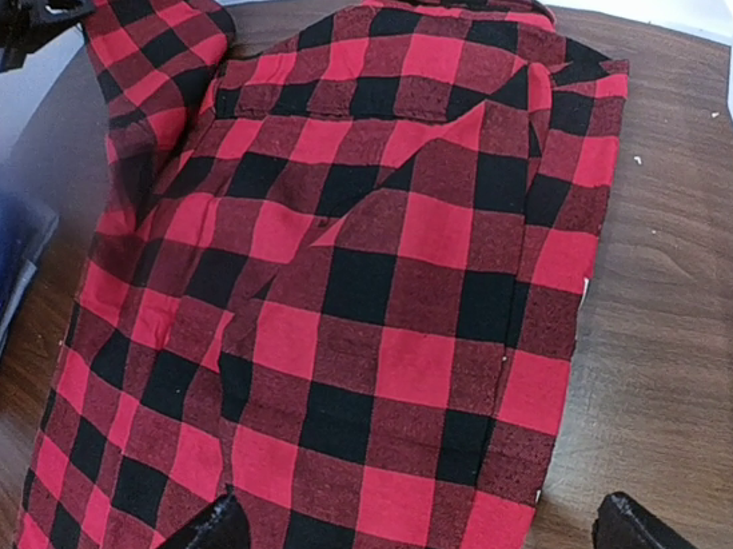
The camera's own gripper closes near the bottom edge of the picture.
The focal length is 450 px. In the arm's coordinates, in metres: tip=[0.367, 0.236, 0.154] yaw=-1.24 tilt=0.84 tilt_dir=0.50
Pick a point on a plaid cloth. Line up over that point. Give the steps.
Plaid cloth: pixel (347, 238)
Where the gripper would land: (470, 495)
Offset right in the picture ≈ -0.062 m
Offset up in the picture ≈ 0.141 m
Picture right, in the arm's axes = (cos(yaw), sin(yaw)) = (cos(-1.24), sin(-1.24)) = (0.325, -0.946)
Picture up, in the arm's axes = (-sin(yaw), cos(yaw)) = (0.946, 0.325)
Move = offset right × picture right + offset up × picture up = -0.062 × (0.325, -0.946) + 0.141 × (0.946, 0.325) = (0.113, 0.104) m
Goal = tip + move = (0.367, 0.236) + (0.113, 0.104) = (0.480, 0.340) m
Length of the move = √(0.113² + 0.104²) = 0.154 m
Lined up to begin with (within 0.02 m)? 0.154 ≥ 0.02, so no
